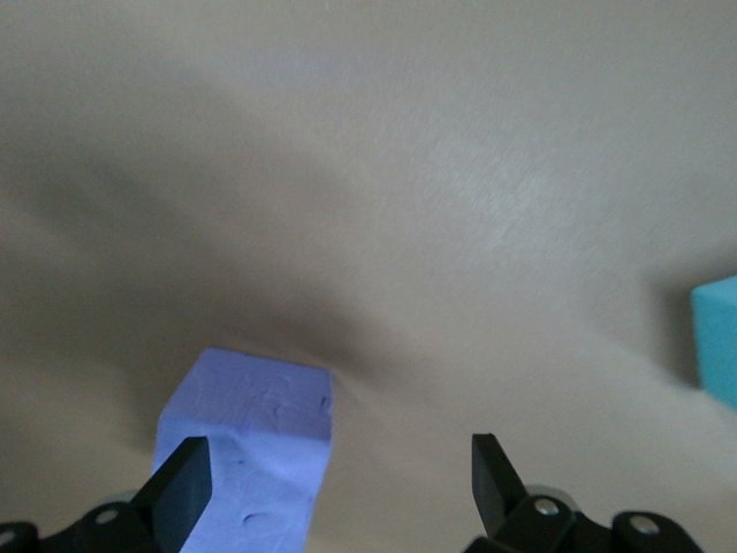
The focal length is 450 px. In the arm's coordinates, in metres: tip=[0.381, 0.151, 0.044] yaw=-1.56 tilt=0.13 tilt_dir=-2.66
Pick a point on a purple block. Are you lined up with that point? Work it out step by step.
Purple block: at (261, 414)
Where the gripper would land: (340, 379)
Gap right in the image: about -0.029 m
Gap up in the image: about 0.012 m (as if seen from straight overhead; perspective puts the point's pixel below the landing spot)
Image right, in the arm's axes = (cos(yaw), sin(yaw)) = (cos(-1.56), sin(-1.56)) = (0.011, -1.000)
Image up, in the arm's axes = (-sin(yaw), cos(yaw)) = (1.000, 0.011)
Move = gap right * image right + gap up * image up = -0.029 * (0.011, -1.000) + 0.012 * (1.000, 0.011) = (0.012, 0.029) m
New position = tip + move = (0.381, 0.151) + (0.012, 0.029) = (0.393, 0.180) m
Length of the move = sqrt(0.012^2 + 0.029^2) = 0.031 m
Lined up (within 0.02 m)? 0.031 >= 0.02, so no
